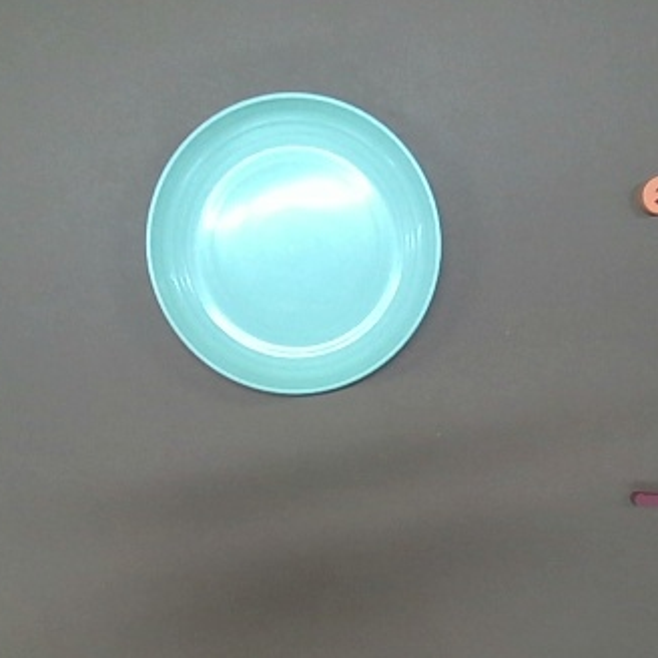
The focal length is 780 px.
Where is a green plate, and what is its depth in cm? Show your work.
Location: (293, 241)
Opposite edges: (293, 95), (293, 394)
Apparent size = 394 - 95 = 299 px
Physical size: about 19.8 cm
Depth = focal length * physical size / apparent size = 780 * 19.8 / 299 = 51.7 cm
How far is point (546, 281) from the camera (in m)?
0.55
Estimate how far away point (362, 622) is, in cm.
59.5
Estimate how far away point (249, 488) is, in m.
0.57
